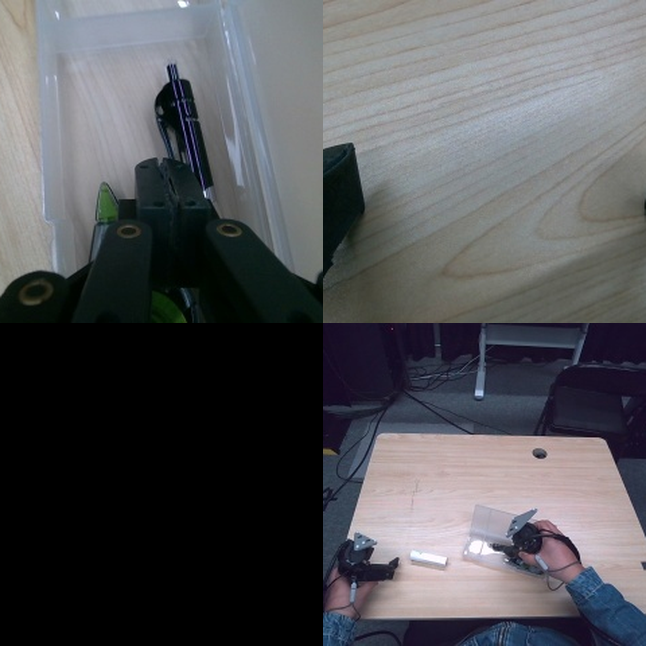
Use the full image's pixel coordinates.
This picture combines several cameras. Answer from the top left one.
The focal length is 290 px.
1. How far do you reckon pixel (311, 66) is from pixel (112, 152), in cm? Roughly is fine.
roughly 10 cm
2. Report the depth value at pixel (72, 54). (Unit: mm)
The camera is 126 mm from pixel (72, 54).
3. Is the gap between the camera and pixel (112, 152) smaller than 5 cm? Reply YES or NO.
NO.
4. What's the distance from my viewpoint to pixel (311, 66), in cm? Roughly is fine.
Looks like 13 cm.
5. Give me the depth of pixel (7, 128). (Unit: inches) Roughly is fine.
I'd say 5 in.
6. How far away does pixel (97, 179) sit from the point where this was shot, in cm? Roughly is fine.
I'd estimate 12 cm.
